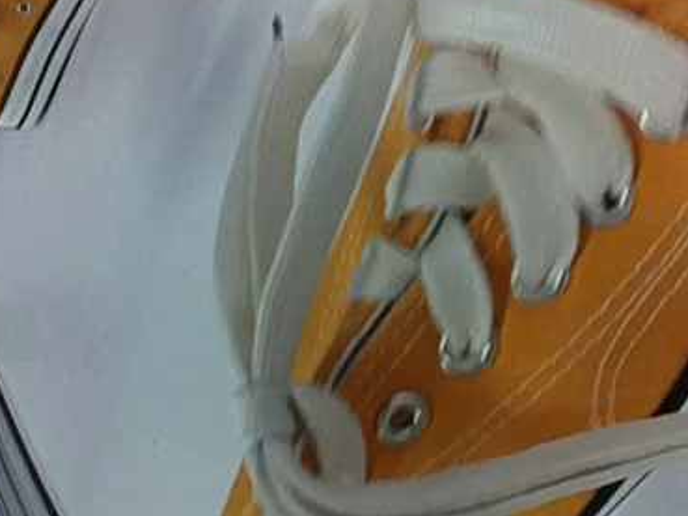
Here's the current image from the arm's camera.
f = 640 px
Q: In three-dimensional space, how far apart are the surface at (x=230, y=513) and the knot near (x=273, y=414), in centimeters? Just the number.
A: 5.1
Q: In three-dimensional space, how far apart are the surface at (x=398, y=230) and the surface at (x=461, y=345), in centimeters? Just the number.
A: 2.1
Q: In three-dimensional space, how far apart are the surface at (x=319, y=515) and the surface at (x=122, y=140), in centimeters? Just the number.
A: 25.1
